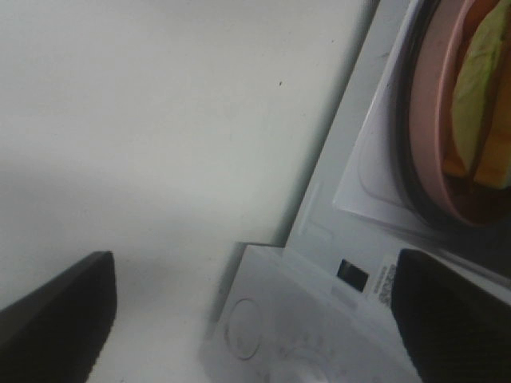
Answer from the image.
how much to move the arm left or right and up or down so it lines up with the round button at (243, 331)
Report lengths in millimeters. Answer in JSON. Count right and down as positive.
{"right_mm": -5, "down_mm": 116}
